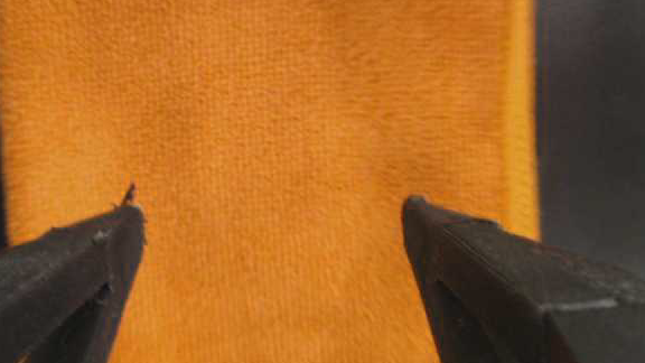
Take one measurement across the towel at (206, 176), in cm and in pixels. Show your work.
Actual size ≈ 14.2 cm
Opposite edges: (5, 180), (536, 171)
Apparent size = sqrt((536 - 5)^2 + (180 - 171)^2) = 531 px
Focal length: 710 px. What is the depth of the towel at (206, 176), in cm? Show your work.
Depth = focal length * actual size / apparent size = 710 * 14.2 / 531 = 19.0 cm
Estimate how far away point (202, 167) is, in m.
0.188
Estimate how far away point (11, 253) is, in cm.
11.0
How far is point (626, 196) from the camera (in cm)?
19.4
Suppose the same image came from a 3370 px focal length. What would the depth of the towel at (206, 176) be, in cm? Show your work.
Depth = focal length * actual size / apparent size = 3370 * 14.2 / 531 = 90.1 cm
